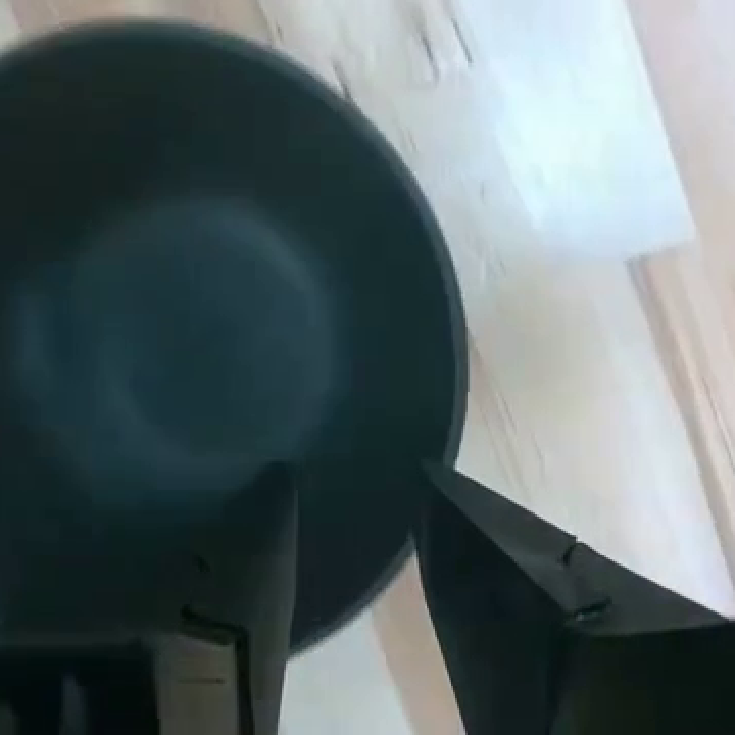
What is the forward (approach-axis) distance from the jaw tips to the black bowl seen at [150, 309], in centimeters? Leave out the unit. 10.2
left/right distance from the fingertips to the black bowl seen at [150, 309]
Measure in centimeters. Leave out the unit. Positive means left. +5.4
